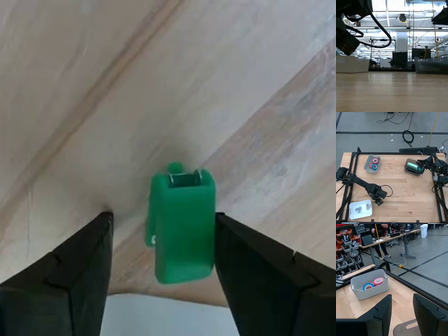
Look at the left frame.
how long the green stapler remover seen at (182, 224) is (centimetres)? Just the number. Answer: 3.8
